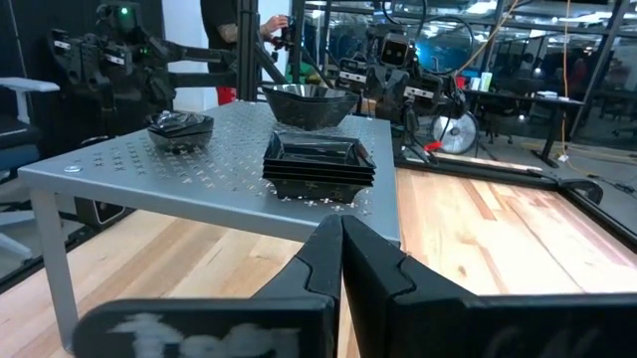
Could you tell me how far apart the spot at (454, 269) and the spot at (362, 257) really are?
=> The distance is about 38.3 cm.
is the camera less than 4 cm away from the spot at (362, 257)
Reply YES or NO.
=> NO
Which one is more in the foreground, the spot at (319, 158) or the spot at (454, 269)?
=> The spot at (319, 158).
